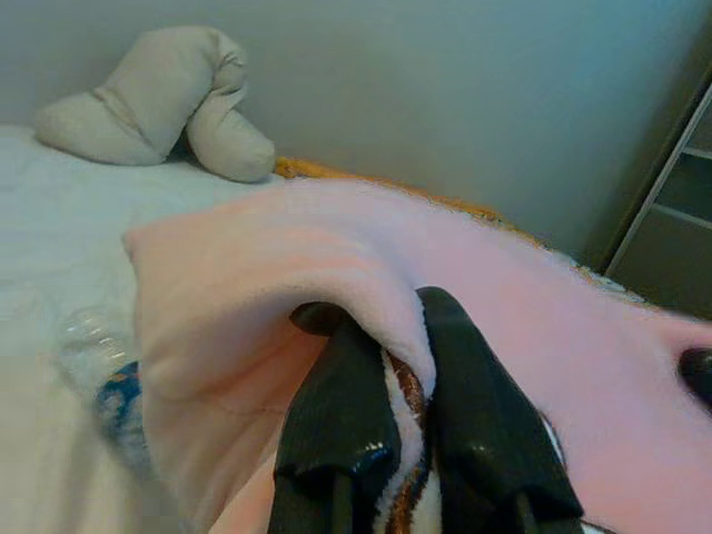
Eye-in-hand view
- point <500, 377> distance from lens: 62 mm.
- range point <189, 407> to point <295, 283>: 60 mm.
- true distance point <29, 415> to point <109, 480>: 85 mm.
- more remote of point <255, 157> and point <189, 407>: Point <255, 157>.
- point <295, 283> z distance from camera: 76 mm.
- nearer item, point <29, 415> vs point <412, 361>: Point <412, 361>.
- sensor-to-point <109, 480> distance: 302 mm.
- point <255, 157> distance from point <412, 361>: 997 mm.
